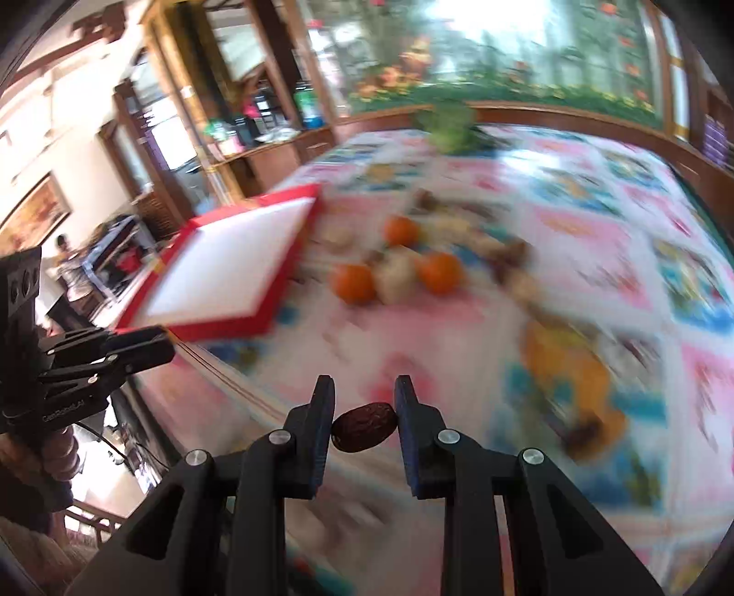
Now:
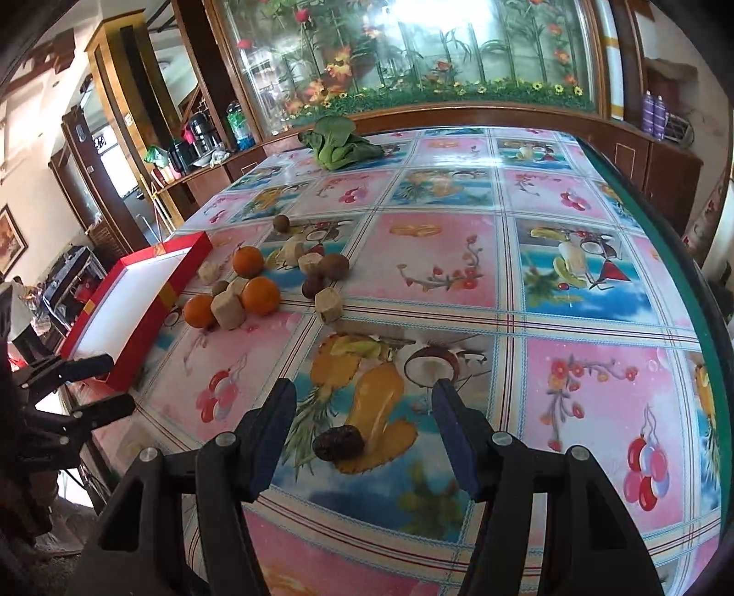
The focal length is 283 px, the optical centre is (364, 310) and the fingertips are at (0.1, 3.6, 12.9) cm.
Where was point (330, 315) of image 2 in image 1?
[526, 301]
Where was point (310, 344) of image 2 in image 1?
[514, 330]
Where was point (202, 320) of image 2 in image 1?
[358, 293]
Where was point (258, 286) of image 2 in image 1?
[442, 260]
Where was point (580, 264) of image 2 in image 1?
[697, 283]
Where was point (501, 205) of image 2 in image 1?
[628, 216]
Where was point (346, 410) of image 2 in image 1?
[566, 400]
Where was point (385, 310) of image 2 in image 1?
[573, 302]
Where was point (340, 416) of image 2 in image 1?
[563, 406]
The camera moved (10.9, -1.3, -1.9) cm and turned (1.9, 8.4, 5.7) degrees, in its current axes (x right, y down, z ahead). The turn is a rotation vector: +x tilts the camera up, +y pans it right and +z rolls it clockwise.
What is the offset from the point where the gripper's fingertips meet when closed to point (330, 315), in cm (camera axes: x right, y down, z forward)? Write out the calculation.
Match in image 1: (526, 301)
Lens distortion: too large to triangulate
Depth ≈ 20.1 cm
Right of the camera = (x - centre x) * depth / focal length = (330 - 364) * 20.1 / 283 = -2.4 cm
Down from the camera = (y - centre y) * depth / focal length = (315 - 310) * 20.1 / 283 = 0.4 cm
Offset = (right, down, depth) - fingertips = (-2.4, 0.4, 20.1) - (0.1, 3.6, 12.9) = (-2.5, -3.2, 7.2) cm
Is that point where the fingertips would close? no
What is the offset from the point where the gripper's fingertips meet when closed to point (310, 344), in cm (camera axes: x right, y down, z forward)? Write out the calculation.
Match in image 1: (514, 330)
Lens distortion: too large to triangulate
Depth ≈ 19.5 cm
Right of the camera = (x - centre x) * depth / focal length = (310 - 364) * 19.5 / 283 = -3.7 cm
Down from the camera = (y - centre y) * depth / focal length = (344 - 310) * 19.5 / 283 = 2.3 cm
Offset = (right, down, depth) - fingertips = (-3.7, 2.3, 19.5) - (0.1, 3.6, 12.9) = (-3.8, -1.3, 6.6) cm
Is that point where the fingertips would close? no
